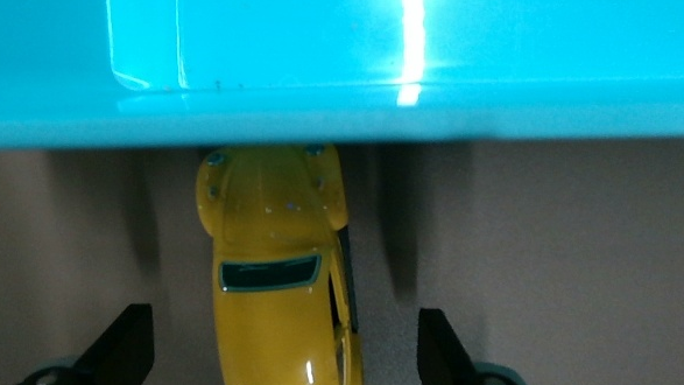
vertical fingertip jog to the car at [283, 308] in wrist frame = 0.023 m up.
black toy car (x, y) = Black toy car not visible.
